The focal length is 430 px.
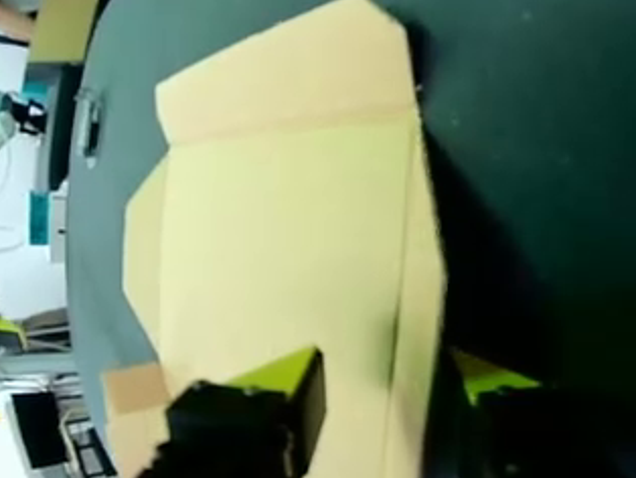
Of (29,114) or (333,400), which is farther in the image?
(29,114)

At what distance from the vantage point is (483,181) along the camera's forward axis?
10.3cm

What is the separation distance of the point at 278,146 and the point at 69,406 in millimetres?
2193

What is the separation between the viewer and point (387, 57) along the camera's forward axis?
114 millimetres

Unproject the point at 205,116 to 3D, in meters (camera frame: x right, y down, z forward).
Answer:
(-0.058, -0.060, 0.204)

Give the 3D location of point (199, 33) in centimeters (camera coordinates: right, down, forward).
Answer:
(-8.0, -12.8, 24.2)

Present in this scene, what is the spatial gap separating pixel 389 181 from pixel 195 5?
8.75 inches

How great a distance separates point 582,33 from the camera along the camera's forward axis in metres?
0.079

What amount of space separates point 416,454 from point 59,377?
2254 millimetres

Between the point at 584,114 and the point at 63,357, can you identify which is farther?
the point at 63,357

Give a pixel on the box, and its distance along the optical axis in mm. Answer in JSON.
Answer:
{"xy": [286, 215], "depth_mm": 163}

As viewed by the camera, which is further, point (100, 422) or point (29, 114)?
point (29, 114)

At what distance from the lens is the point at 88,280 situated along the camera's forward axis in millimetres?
501

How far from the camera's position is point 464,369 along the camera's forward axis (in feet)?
0.316

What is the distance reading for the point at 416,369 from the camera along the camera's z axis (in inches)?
4.35

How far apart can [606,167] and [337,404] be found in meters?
0.114

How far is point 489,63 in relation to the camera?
10.0cm

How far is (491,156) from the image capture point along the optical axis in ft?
0.332
